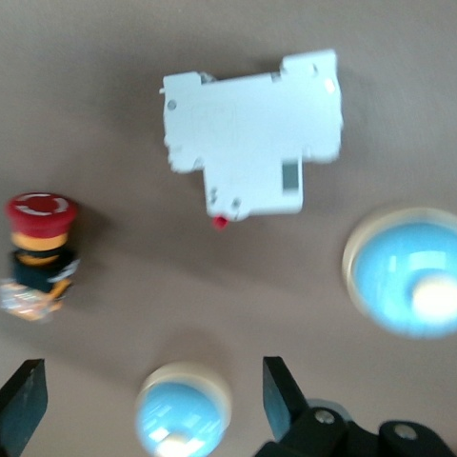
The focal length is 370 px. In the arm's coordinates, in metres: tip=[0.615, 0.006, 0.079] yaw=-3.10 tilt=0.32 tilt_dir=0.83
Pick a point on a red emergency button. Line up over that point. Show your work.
Red emergency button: pixel (41, 252)
Spot straight below the gripper: (188, 282)
Error right in the image ≈ -0.083 m
Error up in the image ≈ 0.025 m
Image right, in the arm's axes = (cos(yaw), sin(yaw)) = (cos(-3.10), sin(-3.10)) = (-0.999, -0.042)
Image up, in the arm's axes = (-sin(yaw), cos(yaw)) = (0.042, -0.999)
Move = error right × image right + error up × image up = -0.083 × (-0.999, -0.042) + 0.025 × (0.042, -0.999) = (0.084, -0.021) m
Goal = tip + move = (0.615, 0.006) + (0.084, -0.021) = (0.699, -0.015) m
Distance to move = √(0.084² + (-0.021)²) = 0.087 m
Lined up before moving (within 0.02 m)? 0.087 ≥ 0.02, so no
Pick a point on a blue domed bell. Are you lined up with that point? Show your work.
Blue domed bell: pixel (184, 409)
Spot straight below the gripper: (188, 282)
Error right in the image ≈ 0.003 m
Error up in the image ≈ -0.078 m
Image right, in the arm's axes = (cos(yaw), sin(yaw)) = (cos(-3.10), sin(-3.10)) = (-0.999, -0.042)
Image up, in the arm's axes = (-sin(yaw), cos(yaw)) = (0.042, -0.999)
Move = error right × image right + error up × image up = 0.003 × (-0.999, -0.042) + (-0.078) × (0.042, -0.999) = (-0.006, 0.078) m
Goal = tip + move = (0.615, 0.006) + (-0.006, 0.078) = (0.609, 0.084) m
Distance to move = √((-0.006)² + 0.078²) = 0.078 m
Lined up (within 0.02 m)? 0.078 ≥ 0.02, so no
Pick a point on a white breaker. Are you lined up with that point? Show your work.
White breaker: pixel (252, 133)
Spot straight below the gripper: (188, 282)
Error right in the image ≈ 0.036 m
Error up in the image ≈ 0.096 m
Image right, in the arm's axes = (cos(yaw), sin(yaw)) = (cos(-3.10), sin(-3.10)) = (-0.999, -0.042)
Image up, in the arm's axes = (-sin(yaw), cos(yaw)) = (0.042, -0.999)
Move = error right × image right + error up × image up = 0.036 × (-0.999, -0.042) + 0.096 × (0.042, -0.999) = (-0.032, -0.097) m
Goal = tip + move = (0.615, 0.006) + (-0.032, -0.097) = (0.583, -0.091) m
Distance to move = √((-0.032)² + (-0.097)²) = 0.102 m
Lined up (within 0.02 m)? 0.102 ≥ 0.02, so no
